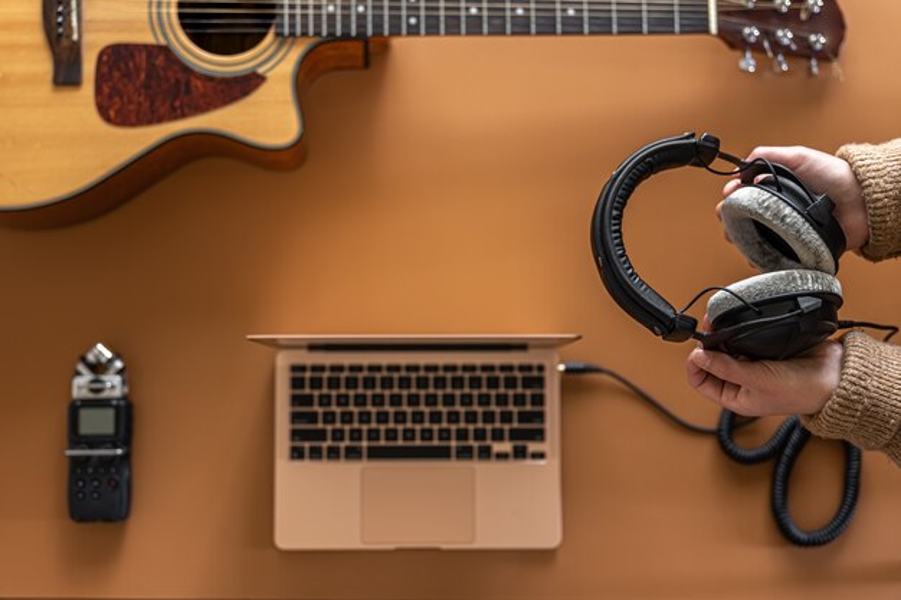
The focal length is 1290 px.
Question: Tell me the distance between the camera and the headphone ear cup at pixel [775, 314]. Measure in meters. Answer in JSON.
Answer: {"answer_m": 1.05}

Question: Can you tell me which is farther away, the laptop at pixel [418, 442] or the headphone headband at pixel [613, 236]? Answer in JSON.
Answer: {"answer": "laptop"}

Question: i need the depth for the headphone cable at pixel [767, 451]
Measure in meters. Answer in JSON.
Answer: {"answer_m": 1.36}

Question: Estimate depth: the headphone at pixel [756, 232]. Measure in meters. Answer in JSON.
Answer: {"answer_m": 1.12}

Question: Estimate the camera's range to the point at [87, 488]. Measure in meters. Answer in JSON.
Answer: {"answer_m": 1.35}

